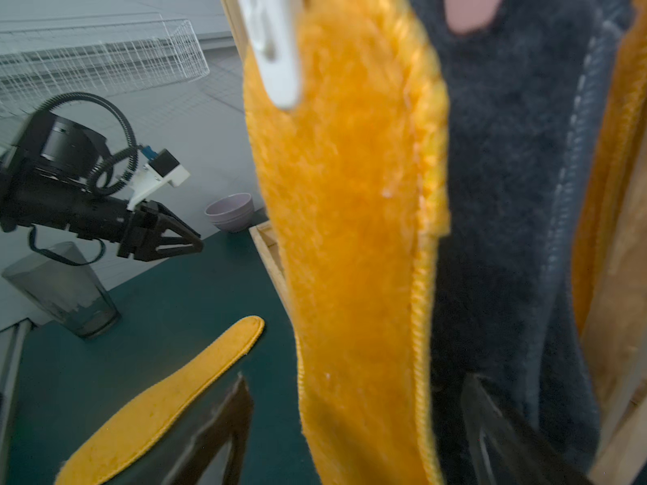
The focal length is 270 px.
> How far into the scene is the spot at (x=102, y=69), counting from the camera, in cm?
Its depth is about 56.7 cm.
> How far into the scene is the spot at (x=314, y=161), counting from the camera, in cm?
Its depth is about 7.2 cm.
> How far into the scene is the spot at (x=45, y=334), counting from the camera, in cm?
Its depth is about 53.5 cm.
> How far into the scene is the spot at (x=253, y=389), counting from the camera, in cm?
Its depth is about 33.7 cm.
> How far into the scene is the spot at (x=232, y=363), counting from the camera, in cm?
Its depth is about 37.3 cm.
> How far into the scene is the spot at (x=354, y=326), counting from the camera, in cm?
Its depth is about 8.8 cm.
